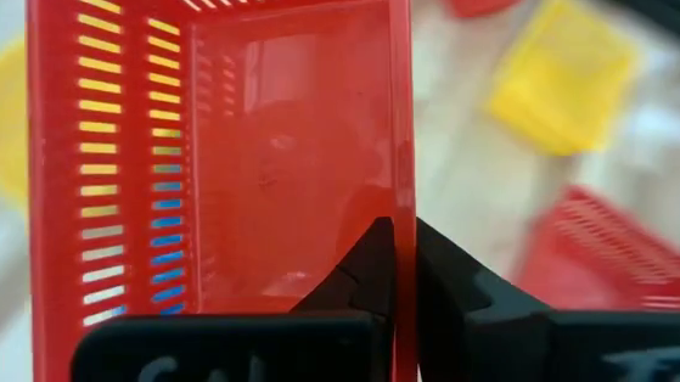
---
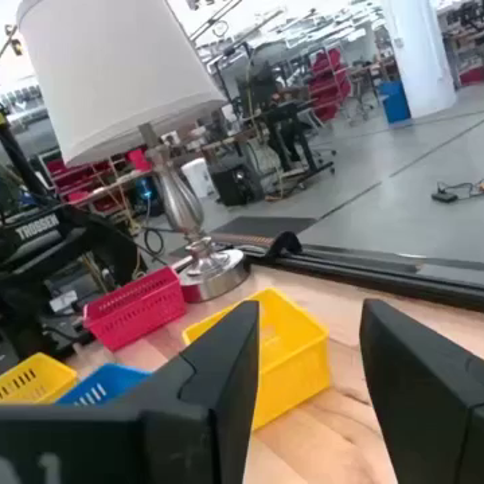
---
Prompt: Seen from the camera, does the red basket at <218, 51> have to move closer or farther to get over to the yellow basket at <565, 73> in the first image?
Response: farther

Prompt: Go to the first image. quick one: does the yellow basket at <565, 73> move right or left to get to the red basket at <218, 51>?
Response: left

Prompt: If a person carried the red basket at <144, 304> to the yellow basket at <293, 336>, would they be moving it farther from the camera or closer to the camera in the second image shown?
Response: closer

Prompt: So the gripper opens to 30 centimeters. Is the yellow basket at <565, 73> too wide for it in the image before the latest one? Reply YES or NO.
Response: NO

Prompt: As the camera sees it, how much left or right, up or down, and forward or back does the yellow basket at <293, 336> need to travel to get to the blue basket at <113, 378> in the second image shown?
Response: 18 centimeters left / 4 centimeters down / 1 centimeter forward

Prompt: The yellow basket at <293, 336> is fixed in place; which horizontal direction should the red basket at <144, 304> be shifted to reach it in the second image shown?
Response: right

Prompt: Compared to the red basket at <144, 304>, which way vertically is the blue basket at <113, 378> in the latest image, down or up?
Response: down

